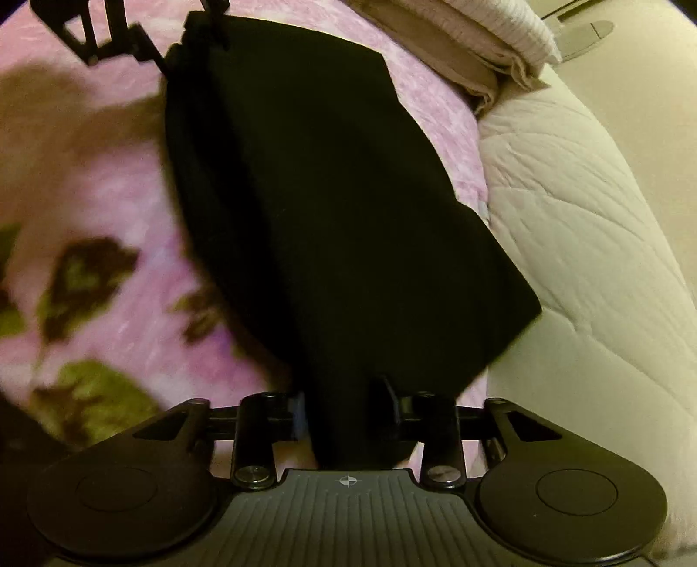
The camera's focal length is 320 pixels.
Calculate the distance from the spot at pixel (x=208, y=479) to the spot at pixel (x=584, y=209). [cm] Answer in a sentence. -> The spot at pixel (x=208, y=479) and the spot at pixel (x=584, y=209) are 44.3 centimeters apart.
distance from the spot at pixel (x=461, y=114) to the spot at pixel (x=534, y=216)? [cm] Answer in a sentence. -> As the crow flies, the spot at pixel (x=461, y=114) to the spot at pixel (x=534, y=216) is 35.9 centimeters.
The spot at pixel (x=557, y=128) is how far from the camera? [cm] Answer in a sentence. -> The spot at pixel (x=557, y=128) sits 43.7 centimeters from the camera.
The spot at pixel (x=449, y=41) vs the spot at pixel (x=584, y=209), which is nearer the lens? Answer in a sentence. -> Between the spot at pixel (x=449, y=41) and the spot at pixel (x=584, y=209), the lens is nearest to the spot at pixel (x=584, y=209).
Depth check: is the spot at pixel (x=494, y=61) in front of the spot at pixel (x=208, y=479) from the camera's point of view? Return a boolean. -> false
